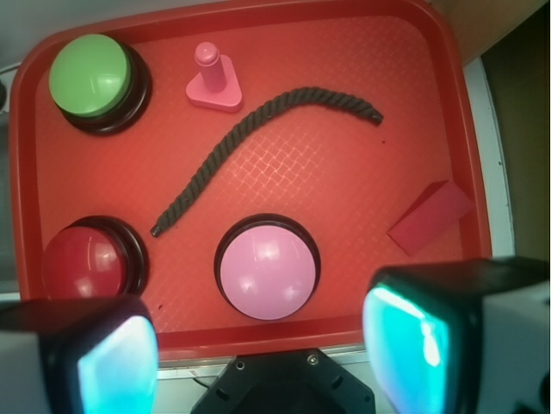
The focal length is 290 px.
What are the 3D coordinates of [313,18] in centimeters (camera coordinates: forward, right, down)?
(25.9, 4.9, -18.2)

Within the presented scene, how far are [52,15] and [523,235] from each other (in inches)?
19.81

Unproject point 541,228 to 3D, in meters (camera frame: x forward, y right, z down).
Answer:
(0.239, 0.262, 0.017)

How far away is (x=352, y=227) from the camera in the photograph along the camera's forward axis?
25.0 cm

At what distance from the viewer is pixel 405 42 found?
0.258m

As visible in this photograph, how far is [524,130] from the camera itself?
0.245 meters

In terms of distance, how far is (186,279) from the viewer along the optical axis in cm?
25.1

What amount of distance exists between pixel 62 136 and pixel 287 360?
0.949ft

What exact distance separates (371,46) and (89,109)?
0.259 meters

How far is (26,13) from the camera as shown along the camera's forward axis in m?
0.231

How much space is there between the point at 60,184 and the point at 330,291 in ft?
0.877

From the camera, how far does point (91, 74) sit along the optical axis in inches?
8.92

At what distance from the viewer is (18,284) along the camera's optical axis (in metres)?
0.252

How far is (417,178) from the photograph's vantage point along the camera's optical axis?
0.252m

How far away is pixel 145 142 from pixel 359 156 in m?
0.195

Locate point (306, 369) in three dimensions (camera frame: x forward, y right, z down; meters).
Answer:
(0.232, 0.038, 0.132)

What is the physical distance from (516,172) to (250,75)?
27.7 cm

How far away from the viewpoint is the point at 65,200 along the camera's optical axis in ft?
0.841
